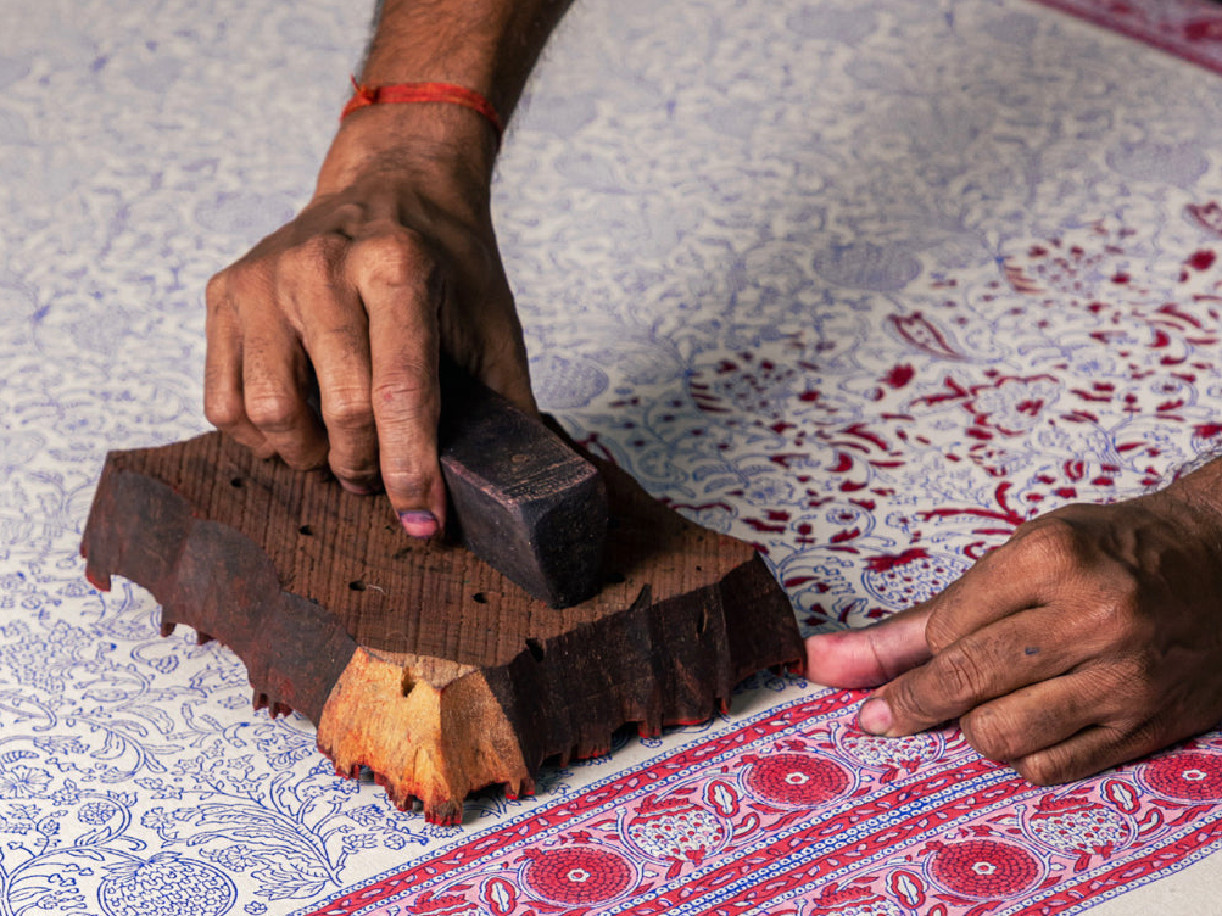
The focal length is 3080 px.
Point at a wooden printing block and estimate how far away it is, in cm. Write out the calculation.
Location: (435, 621)
Opposite edges: (82, 547), (796, 664)
Size in pixels = √((796 - 82)² + (664 - 547)²) = 724 px
True size ≈ 27.3 cm
Depth = focal length · true size / size in pixels = 3080 · 27.3 / 724 = 116.1 cm
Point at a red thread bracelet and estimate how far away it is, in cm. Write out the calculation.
Location: (422, 99)
Opposite edges: (352, 93), (495, 107)
Size in pixels = √((495 - 352)² + (107 - 93)²) = 144 px
True size ≈ 6.0 cm
Depth = focal length · true size / size in pixels = 3080 · 6.0 / 144 = 128.3 cm
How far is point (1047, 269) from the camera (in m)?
1.482
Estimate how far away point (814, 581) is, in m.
1.264
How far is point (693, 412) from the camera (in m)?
1.390
